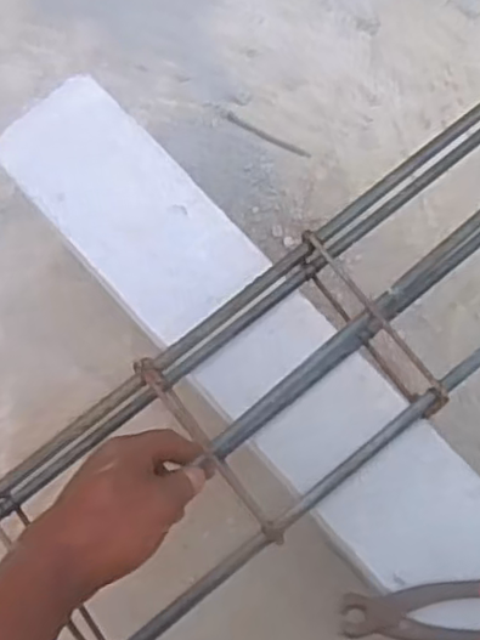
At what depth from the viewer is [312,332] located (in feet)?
1.96

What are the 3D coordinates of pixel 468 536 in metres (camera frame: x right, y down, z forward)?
(0.159, 0.151, 0.542)

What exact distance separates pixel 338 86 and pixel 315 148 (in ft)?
0.25

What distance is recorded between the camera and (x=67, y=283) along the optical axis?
860 mm

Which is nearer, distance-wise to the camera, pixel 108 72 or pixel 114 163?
pixel 114 163

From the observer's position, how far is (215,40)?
0.92 m

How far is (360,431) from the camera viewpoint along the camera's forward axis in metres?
0.57

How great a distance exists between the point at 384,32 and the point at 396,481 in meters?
0.57

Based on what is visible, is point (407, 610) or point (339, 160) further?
point (339, 160)

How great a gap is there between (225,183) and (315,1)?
0.24 m

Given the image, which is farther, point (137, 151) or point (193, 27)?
point (193, 27)

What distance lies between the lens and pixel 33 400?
829mm

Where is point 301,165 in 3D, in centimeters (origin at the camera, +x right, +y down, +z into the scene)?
(6.8, -16.6, 87.4)

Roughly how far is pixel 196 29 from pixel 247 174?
185mm

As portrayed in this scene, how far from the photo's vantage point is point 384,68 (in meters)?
0.90

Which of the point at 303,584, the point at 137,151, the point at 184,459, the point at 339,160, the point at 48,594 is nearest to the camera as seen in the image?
the point at 48,594

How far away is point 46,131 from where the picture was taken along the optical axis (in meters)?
0.65

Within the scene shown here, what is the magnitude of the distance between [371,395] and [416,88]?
17.97 inches

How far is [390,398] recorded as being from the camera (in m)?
0.58

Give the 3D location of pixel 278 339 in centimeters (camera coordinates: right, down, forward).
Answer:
(2.9, 1.5, 59.8)

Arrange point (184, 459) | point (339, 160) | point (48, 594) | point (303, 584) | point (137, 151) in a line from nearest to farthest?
1. point (48, 594)
2. point (184, 459)
3. point (137, 151)
4. point (303, 584)
5. point (339, 160)

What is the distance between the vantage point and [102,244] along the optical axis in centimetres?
63.2

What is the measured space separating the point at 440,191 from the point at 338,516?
17.06 inches
